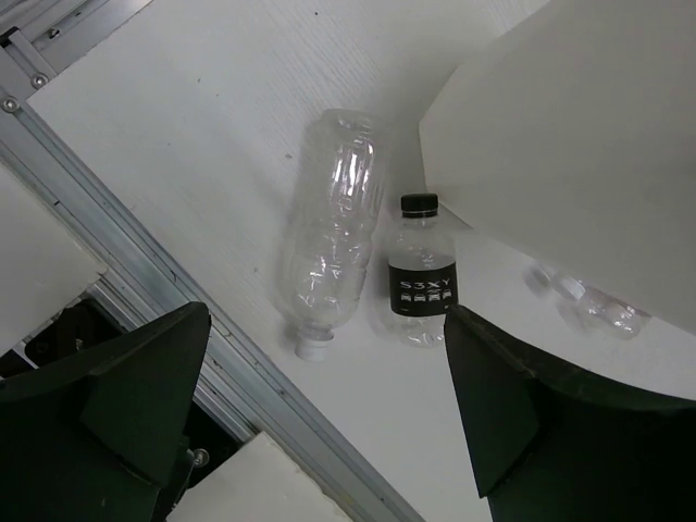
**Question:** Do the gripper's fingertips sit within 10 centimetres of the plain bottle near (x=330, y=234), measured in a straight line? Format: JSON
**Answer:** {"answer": false}

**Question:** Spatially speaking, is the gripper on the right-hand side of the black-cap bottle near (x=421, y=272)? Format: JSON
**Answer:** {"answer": false}

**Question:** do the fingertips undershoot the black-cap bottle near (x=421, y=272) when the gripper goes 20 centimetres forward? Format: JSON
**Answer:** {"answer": false}

